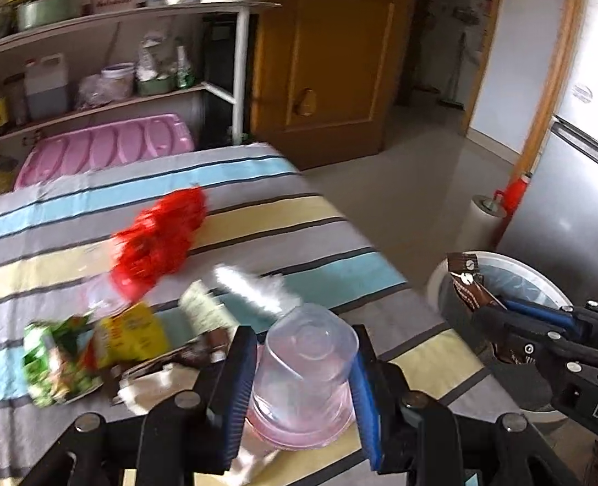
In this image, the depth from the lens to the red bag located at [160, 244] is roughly 0.23 m.
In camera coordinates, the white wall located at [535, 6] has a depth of 1.47 m.
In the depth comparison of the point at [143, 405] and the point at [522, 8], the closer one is the point at [143, 405].
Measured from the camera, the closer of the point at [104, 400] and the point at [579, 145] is the point at [104, 400].
